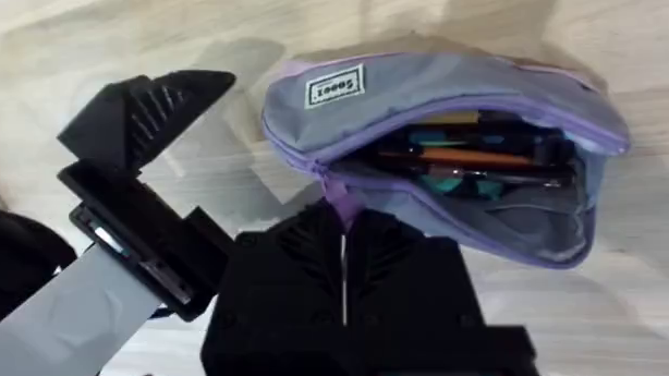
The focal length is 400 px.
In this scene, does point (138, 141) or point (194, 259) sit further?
point (194, 259)

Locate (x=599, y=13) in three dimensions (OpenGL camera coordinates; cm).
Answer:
(15.5, 10.2, -22.8)

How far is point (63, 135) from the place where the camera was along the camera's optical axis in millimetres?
244

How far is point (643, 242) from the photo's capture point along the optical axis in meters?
0.28

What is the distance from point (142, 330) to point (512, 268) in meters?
0.49

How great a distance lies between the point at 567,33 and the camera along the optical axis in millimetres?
237

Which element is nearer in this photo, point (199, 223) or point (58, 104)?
point (199, 223)

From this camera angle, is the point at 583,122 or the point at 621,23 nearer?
the point at 583,122

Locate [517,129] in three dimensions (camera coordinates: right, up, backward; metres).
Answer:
(0.106, 0.034, -0.229)

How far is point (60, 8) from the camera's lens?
1.135 ft

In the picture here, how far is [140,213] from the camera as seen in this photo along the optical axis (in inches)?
9.88

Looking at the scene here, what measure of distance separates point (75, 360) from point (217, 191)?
0.19 m

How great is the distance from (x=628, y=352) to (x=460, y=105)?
292 mm

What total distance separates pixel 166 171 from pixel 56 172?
6.04 inches

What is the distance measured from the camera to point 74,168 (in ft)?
0.78

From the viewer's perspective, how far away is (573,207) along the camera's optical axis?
0.22 metres

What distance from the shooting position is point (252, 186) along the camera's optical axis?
0.37m

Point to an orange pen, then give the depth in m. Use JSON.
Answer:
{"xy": [469, 156], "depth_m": 0.233}
